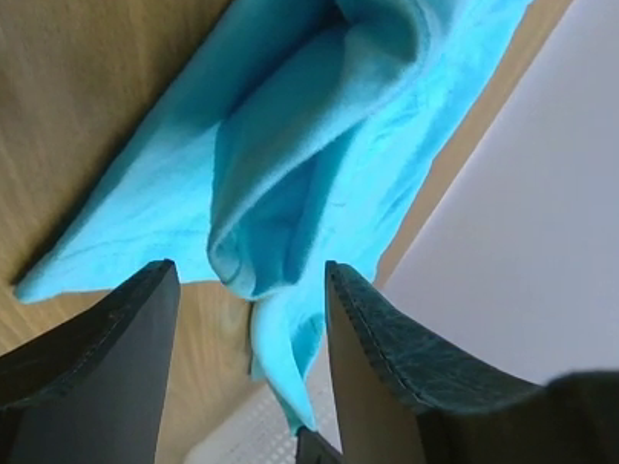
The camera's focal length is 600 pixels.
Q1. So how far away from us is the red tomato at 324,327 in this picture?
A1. Can't see any red tomato

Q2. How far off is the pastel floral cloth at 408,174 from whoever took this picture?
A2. Not in frame

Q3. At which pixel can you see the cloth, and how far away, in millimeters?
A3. 347,95, 145 millimeters

